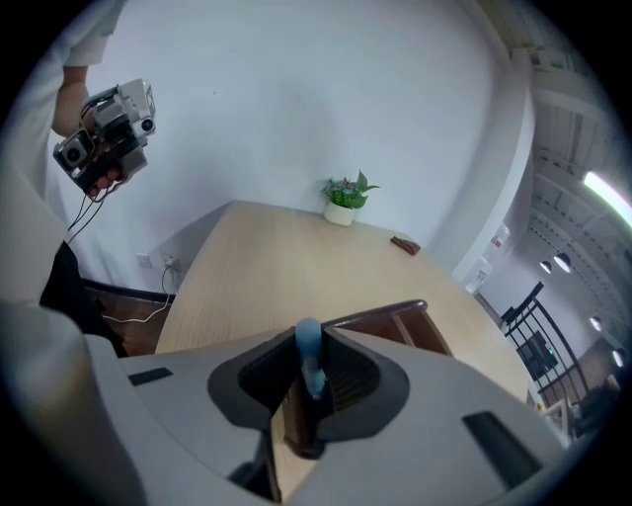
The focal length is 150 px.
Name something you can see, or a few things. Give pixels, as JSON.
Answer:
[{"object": "box", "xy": [395, 321]}, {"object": "small potted plant", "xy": [345, 201]}]

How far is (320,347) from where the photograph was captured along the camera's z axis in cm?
9.7

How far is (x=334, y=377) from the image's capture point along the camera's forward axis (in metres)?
0.09

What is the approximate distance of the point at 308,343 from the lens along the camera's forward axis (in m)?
0.10
